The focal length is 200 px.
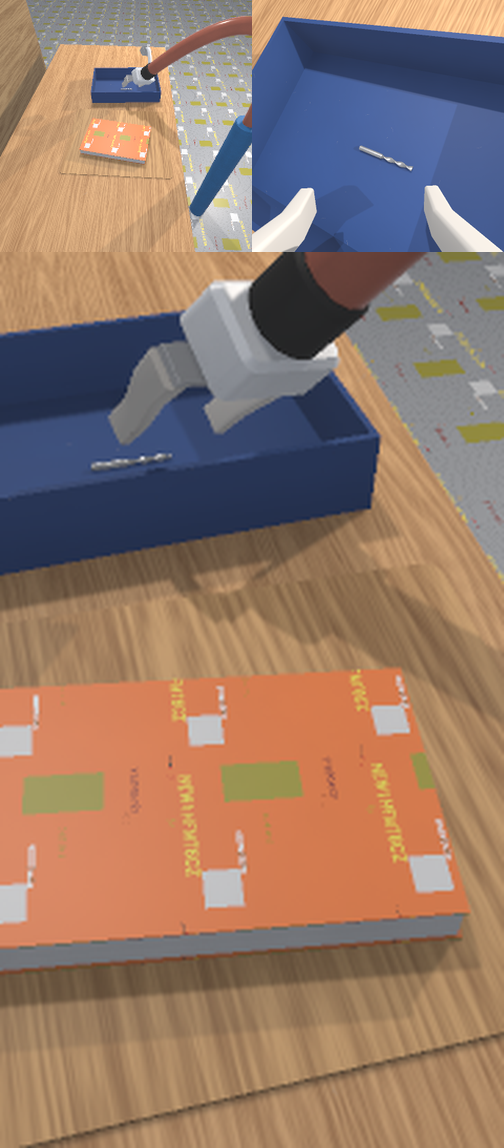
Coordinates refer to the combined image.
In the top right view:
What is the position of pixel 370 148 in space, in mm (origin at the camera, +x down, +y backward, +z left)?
(21, -192, 7)

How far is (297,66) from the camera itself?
0.24 meters

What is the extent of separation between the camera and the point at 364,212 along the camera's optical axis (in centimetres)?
17.5

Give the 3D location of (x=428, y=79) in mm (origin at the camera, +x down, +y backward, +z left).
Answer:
(-44, -194, -48)

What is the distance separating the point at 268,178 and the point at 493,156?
0.721 ft

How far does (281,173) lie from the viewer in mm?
217

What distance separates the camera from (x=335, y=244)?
0.538 ft

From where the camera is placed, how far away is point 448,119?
17.6cm

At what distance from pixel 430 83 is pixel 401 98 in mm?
31

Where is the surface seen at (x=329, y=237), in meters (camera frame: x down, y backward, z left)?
(0.094, -0.173, 0.041)

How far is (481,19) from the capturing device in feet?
0.65

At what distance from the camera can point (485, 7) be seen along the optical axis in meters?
0.20

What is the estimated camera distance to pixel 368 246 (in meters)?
0.17

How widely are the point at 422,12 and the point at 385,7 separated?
4.8 cm

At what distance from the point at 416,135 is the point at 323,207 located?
108 mm

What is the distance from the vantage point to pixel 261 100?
0.22 meters

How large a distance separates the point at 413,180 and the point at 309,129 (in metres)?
0.12
